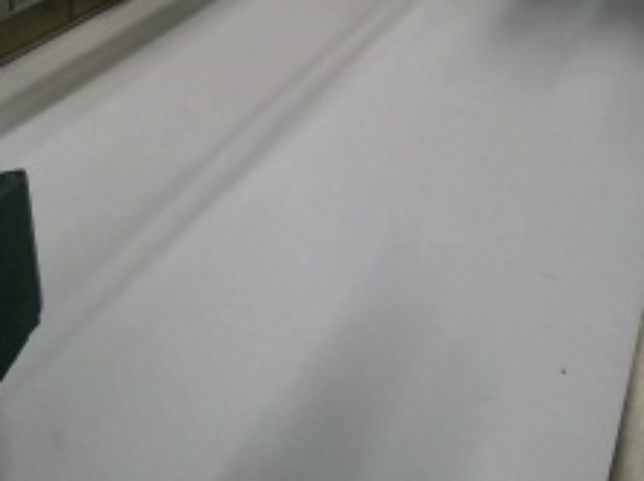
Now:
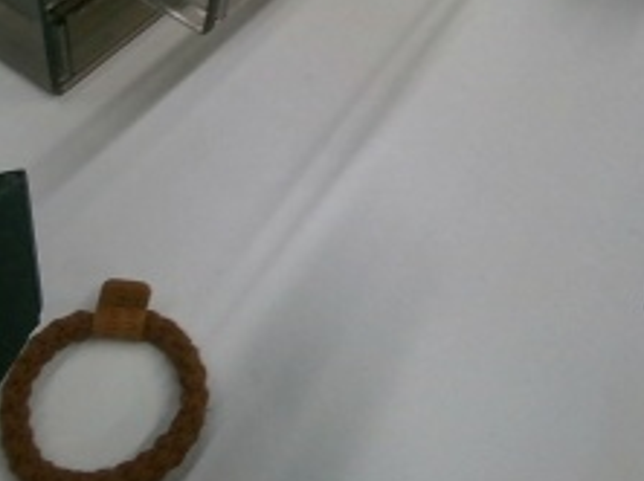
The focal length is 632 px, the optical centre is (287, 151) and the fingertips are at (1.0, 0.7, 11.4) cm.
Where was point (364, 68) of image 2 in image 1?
[251, 103]
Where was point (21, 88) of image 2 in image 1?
out of view
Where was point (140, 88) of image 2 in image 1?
out of view
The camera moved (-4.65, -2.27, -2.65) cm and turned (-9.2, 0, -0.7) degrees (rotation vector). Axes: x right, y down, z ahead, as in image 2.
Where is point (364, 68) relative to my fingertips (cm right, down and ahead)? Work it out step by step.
Same point in image 1: (251, 103)
Lens distortion: small
Corrected for the turn = (251, 103) rotated by (9.2, 0, 0.7) degrees = (251, -2)
Disparity in x = 251 - 364 = -113 px
Pixels from centre = 251 - 287 = -36 px
Depth = (focal length * move right - pixels from centre * move ahead) / disparity = (632 * (-4.65) - (-36) * (-2.65)) / (-113) = (-2938.8 - 95.4) / (-113) = -3034.2 / (-113) = 26.9 cm
Right of the camera = (x - centre x) * depth / focal length = (364 - 287) * 26.9 / 632 = 3.3 cm
Down from the camera = (y - centre y) * depth / focal length = (68 - 151) * 26.9 / 632 = -3.5 cm
Offset = (right, down, depth) - fingertips = (3.3, -3.5, 26.9) - (1.0, 0.7, 11.4) = (2.3, -4.2, 15.5) cm
Between the fingers? no
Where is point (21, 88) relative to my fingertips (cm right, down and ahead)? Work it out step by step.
Same point in image 1: out of view, so can't triangulate
Estimated depth: about 22.9 cm
Right of the camera = (x - centre x) * depth / focal length = (21 - 287) * 22.9 / 632 = -9.6 cm
Down from the camera = (y - centre y) * depth / focal length = (88 - 151) * 22.9 / 632 = -2.3 cm
Offset = (right, down, depth) - fingertips = (-9.6, -2.3, 22.9) - (1.0, 0.7, 11.4) = (-10.6, -3.0, 11.5) cm
Between the fingers? no
